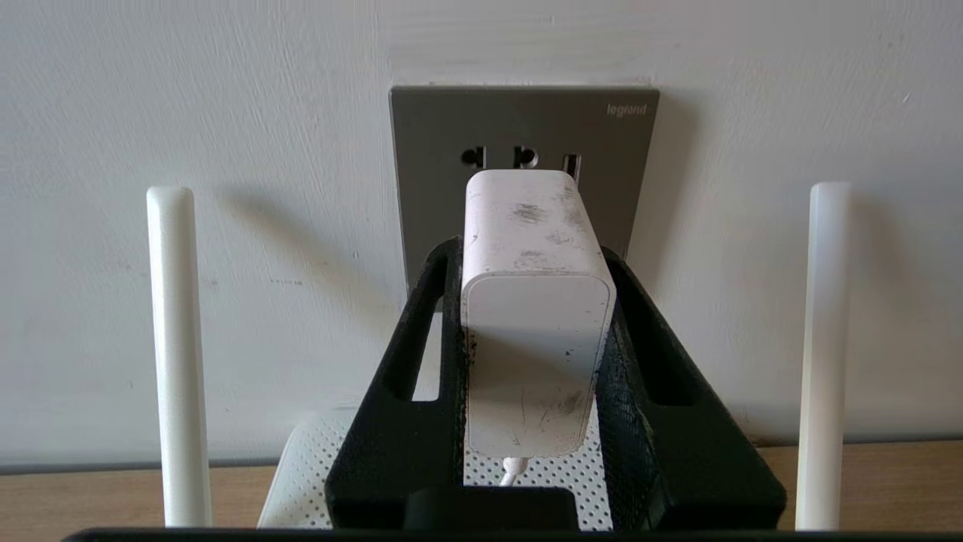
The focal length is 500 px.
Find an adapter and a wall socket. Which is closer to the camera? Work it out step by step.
Adapter: pixel (536, 316), depth ≈ 9.5 cm
Wall socket: pixel (520, 129), depth ≈ 16.2 cm
Comparison: 9.5 < 16.2
Closer to the camera: adapter
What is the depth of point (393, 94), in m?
0.156
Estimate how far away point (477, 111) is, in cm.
15.9
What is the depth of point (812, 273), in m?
0.175
